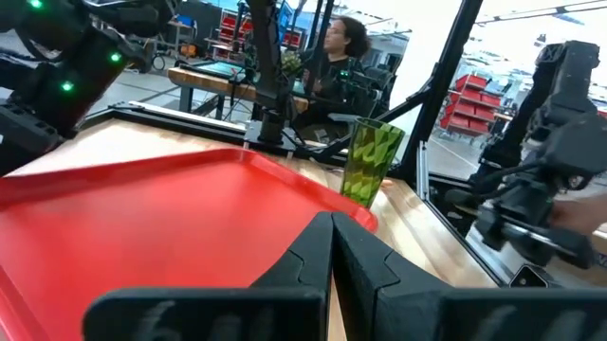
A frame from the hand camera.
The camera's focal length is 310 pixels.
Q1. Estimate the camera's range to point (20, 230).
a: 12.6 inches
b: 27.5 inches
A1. a

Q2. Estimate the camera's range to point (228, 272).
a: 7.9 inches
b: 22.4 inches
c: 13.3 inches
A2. c

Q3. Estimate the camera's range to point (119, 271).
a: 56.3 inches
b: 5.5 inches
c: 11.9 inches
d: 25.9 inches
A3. c

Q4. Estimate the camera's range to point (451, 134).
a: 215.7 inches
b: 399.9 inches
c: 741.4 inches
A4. a

